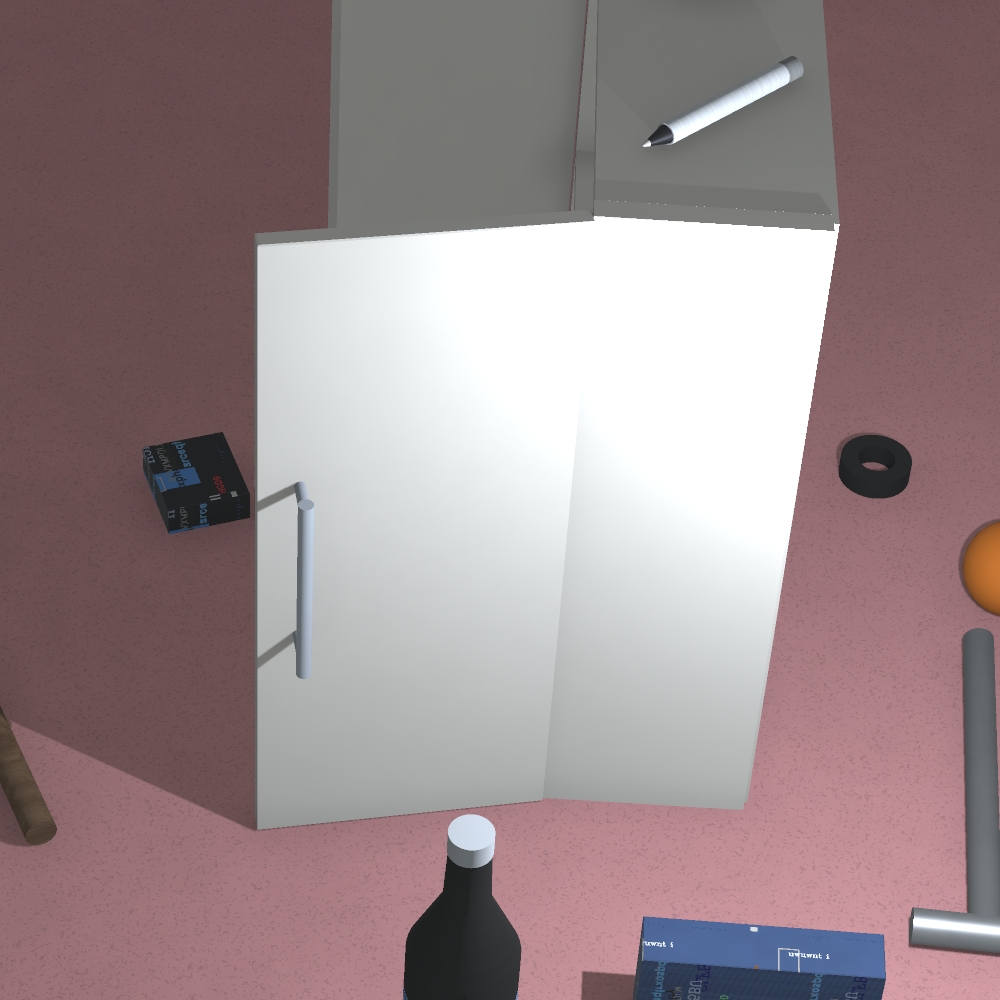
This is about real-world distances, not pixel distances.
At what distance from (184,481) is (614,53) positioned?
629 millimetres

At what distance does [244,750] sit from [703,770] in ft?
1.16

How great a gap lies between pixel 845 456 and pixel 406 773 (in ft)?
1.81

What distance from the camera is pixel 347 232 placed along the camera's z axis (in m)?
1.98

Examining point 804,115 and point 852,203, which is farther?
point 852,203

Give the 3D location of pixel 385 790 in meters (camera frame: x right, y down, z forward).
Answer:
(-0.086, 0.218, 2.335)

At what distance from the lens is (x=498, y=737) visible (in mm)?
2318

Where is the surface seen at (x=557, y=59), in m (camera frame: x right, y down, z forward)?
(0.045, -0.347, 2.447)

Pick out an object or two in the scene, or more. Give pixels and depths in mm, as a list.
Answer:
- bottle [464,928]: 1988 mm
- box [196,482]: 2580 mm

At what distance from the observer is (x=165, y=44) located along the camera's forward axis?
3091 mm

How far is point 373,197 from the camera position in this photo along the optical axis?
2434mm

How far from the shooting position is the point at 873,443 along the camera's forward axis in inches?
105.35

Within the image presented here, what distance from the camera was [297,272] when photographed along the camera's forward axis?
1.98 meters

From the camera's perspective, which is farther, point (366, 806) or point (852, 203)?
point (852, 203)

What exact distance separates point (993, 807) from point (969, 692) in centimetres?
12.4

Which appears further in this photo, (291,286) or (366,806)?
(366,806)

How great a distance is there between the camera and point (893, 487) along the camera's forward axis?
264.8cm

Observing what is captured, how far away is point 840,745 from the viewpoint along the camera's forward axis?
2438 mm
